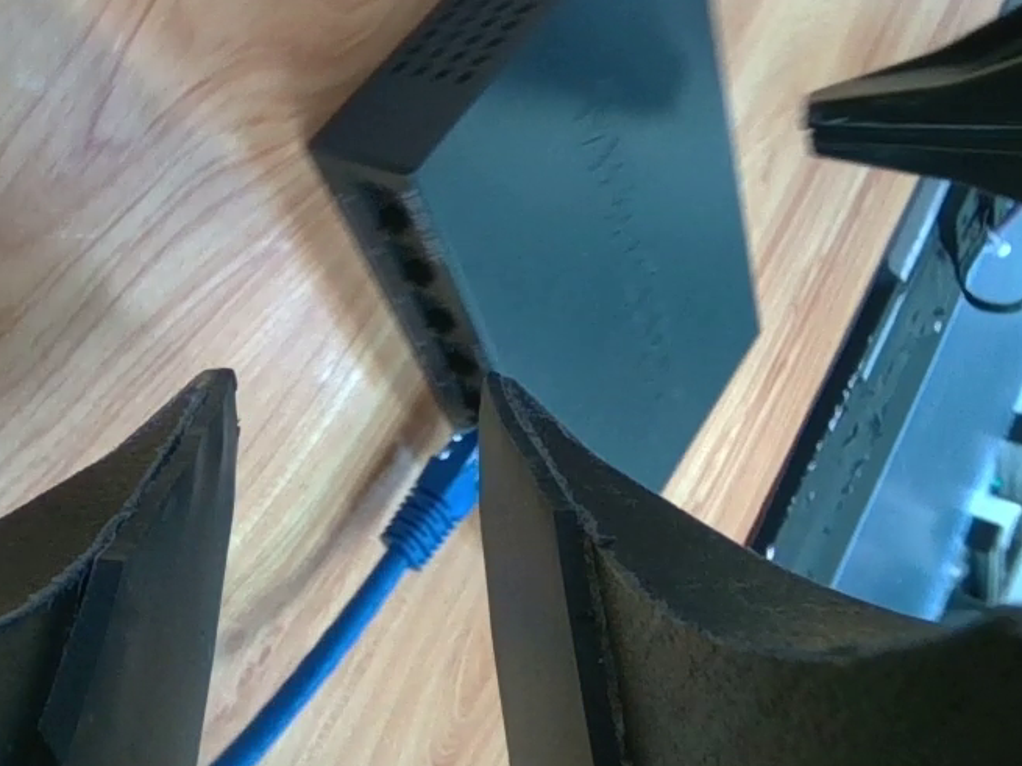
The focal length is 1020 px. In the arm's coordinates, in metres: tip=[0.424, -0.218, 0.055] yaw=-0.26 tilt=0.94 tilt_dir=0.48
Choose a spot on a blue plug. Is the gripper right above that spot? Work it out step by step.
Blue plug: pixel (431, 496)
Where the gripper would land: (198, 336)
Offset right in the picture ≈ 0.052 m
Offset up in the picture ≈ -0.048 m
Picture right, in the arm's axes = (cos(yaw), sin(yaw)) = (cos(-0.26), sin(-0.26)) = (0.966, -0.257)
Picture up, in the arm's axes = (-sin(yaw), cos(yaw)) = (0.257, 0.966)
Move = offset right · picture right + offset up · picture up = 0.052 · (0.966, -0.257) + (-0.048) · (0.257, 0.966) = (0.038, -0.060) m
New position = tip + move = (0.424, -0.218) + (0.038, -0.060) = (0.462, -0.278) m
Distance to move = √(0.038² + (-0.060)²) = 0.071 m
Lined up (within 0.02 m)? 0.071 ≥ 0.02, so no
